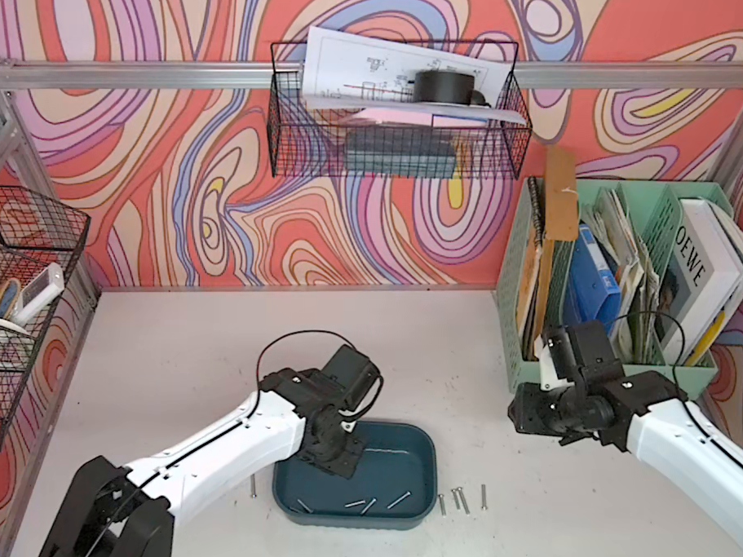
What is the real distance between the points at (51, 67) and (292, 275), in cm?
55.2
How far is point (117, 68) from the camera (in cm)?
91.7
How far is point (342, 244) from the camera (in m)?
1.195
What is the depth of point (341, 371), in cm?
69.7
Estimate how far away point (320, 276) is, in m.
1.251
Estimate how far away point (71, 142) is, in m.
1.005
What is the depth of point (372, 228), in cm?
116.7
